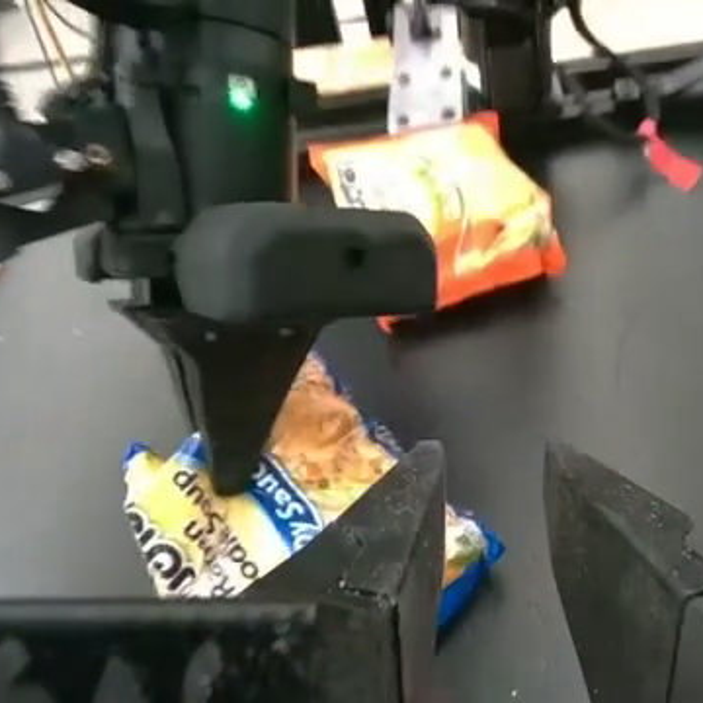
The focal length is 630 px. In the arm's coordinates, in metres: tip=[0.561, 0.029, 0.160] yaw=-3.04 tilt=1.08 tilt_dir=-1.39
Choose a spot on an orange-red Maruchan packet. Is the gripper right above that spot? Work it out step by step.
Orange-red Maruchan packet: pixel (438, 172)
Going straight down, the gripper lands at: (532, 696)
Offset right in the picture ~ -0.025 m
Offset up in the picture ~ 0.261 m
Picture right, in the arm's axes = (cos(yaw), sin(yaw)) = (cos(-3.04), sin(-3.04)) = (-0.995, -0.101)
Picture up, in the arm's axes = (-sin(yaw), cos(yaw)) = (0.101, -0.995)
Move = offset right * picture right + offset up * picture up = -0.025 * (-0.995, -0.101) + 0.261 * (0.101, -0.995) = (0.051, -0.257) m
New position = tip + move = (0.561, 0.029) + (0.051, -0.257) = (0.612, -0.228) m
Distance to move = sqrt(0.051**2 + (-0.257)**2) = 0.262 m
Lined up (within 0.02 m)? 0.262 >= 0.02, so no
